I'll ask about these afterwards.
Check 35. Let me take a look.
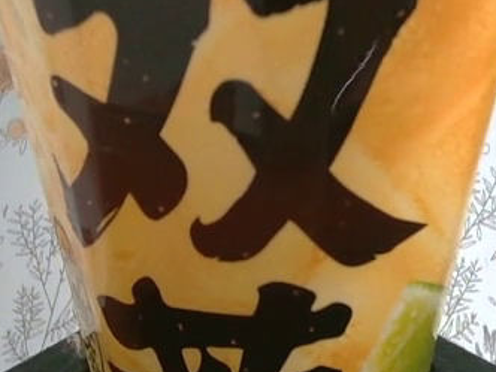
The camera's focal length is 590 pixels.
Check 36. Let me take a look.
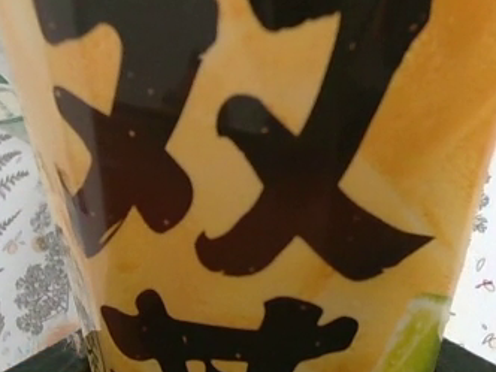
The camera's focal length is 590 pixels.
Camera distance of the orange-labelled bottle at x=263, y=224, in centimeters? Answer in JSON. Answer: {"value_cm": 6.0}
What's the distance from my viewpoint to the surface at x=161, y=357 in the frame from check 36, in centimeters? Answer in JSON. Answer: {"value_cm": 6.9}
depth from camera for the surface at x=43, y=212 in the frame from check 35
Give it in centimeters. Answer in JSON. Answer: {"value_cm": 35.6}
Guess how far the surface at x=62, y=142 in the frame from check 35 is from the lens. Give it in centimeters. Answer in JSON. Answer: {"value_cm": 6.1}
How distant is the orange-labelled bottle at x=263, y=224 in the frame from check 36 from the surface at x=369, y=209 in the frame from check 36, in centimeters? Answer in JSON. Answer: {"value_cm": 1.1}
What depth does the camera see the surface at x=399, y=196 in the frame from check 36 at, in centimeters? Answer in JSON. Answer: {"value_cm": 6.0}
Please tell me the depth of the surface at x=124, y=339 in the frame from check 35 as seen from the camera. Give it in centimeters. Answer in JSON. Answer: {"value_cm": 6.9}
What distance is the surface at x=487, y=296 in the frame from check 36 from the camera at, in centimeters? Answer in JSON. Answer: {"value_cm": 30.6}
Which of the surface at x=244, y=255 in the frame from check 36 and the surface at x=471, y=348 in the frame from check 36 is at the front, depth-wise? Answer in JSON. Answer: {"value": "surface at x=244, y=255 in the frame from check 36"}
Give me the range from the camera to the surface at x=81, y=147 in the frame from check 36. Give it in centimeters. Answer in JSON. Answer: {"value_cm": 6.0}
